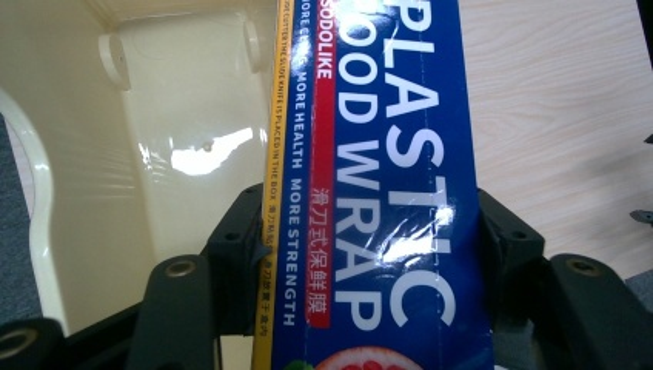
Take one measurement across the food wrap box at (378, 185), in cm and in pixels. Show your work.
Actual size ≈ 5.5 cm
Edge pixels: (265, 185), (475, 185)
Apparent size = 475 − 265 = 210 px
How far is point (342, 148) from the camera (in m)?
0.088
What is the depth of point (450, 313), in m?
0.077
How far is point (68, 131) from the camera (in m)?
0.225
